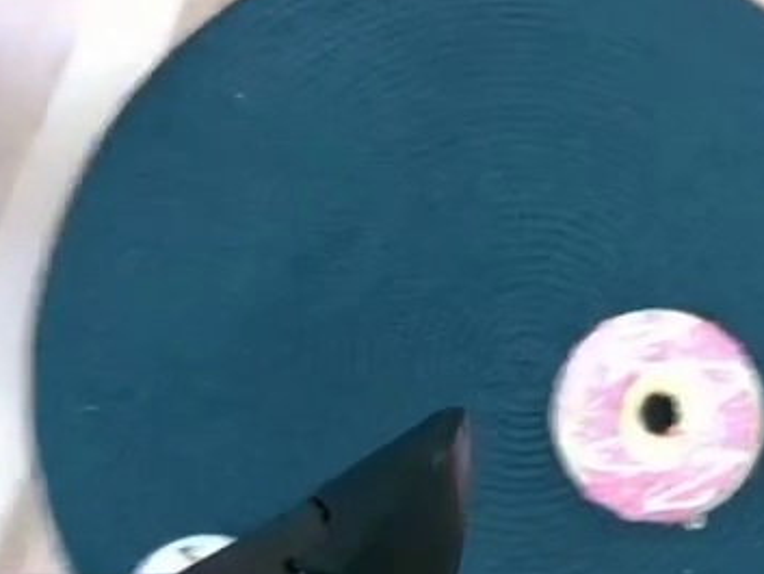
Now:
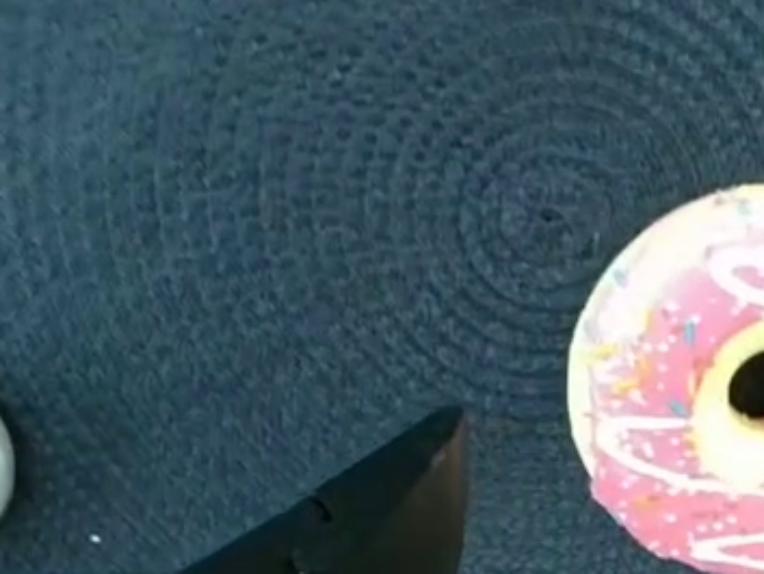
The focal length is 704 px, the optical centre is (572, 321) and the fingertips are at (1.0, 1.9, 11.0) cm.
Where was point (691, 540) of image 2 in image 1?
[645, 501]
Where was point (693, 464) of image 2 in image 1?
[629, 458]
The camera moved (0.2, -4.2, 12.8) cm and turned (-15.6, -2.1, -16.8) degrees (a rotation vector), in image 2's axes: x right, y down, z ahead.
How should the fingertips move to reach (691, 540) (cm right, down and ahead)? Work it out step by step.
Same point in image 1: (645, 501)
Lens distortion: small
With the camera's turn undone = (645, 501) rotated by (15.6, 2.1, 16.8) degrees = (642, 325)
Shift in y = 325 - 540 = -215 px
Pixels from centre = 325 - 321 = 4 px
Depth = (focal length · move down - pixels from centre · move ahead) / shift = (704 · (-4.2) - 4 · 12.8) / (-215) = (-2956.8 - 51.2) / (-215) = -3008 / (-215) = 14.0 cm
Right of the camera = (x - centre x) · depth / focal length = (691 - 572) · 14.0 / 704 = 2.4 cm
Down from the camera = (y - centre y) · depth / focal length = (540 - 321) · 14.0 / 704 = 4.4 cm
From the fingertips = (right, down, depth) - fingertips = (2.4, 4.4, 14.0) - (1.0, 1.9, 11.0) = (1.4, 2.5, 3.0) cm
Between the fingers? no
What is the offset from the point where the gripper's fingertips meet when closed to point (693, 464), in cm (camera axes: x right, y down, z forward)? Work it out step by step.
Same point in image 1: (629, 458)
Lens distortion: small
With the camera's turn undone = (629, 458) rotated by (15.6, 2.1, 16.8) degrees = (640, 282)
Shift in y = 282 - 464 = -182 px
Pixels from centre = 282 - 321 = -39 px
Depth = (focal length · move down - pixels from centre · move ahead) / shift = (704 · (-4.2) - (-39) · 12.8) / (-182) = (-2956.8 - (-499.2)) / (-182) = -2457.6 / (-182) = 13.5 cm
Right of the camera = (x - centre x) · depth / focal length = (693 - 572) · 13.5 / 704 = 2.3 cm
Down from the camera = (y - centre y) · depth / focal length = (464 - 321) · 13.5 / 704 = 2.7 cm
From the fingertips = (right, down, depth) - fingertips = (2.3, 2.7, 13.5) - (1.0, 1.9, 11.0) = (1.3, 0.8, 2.5) cm
Between the fingers? no
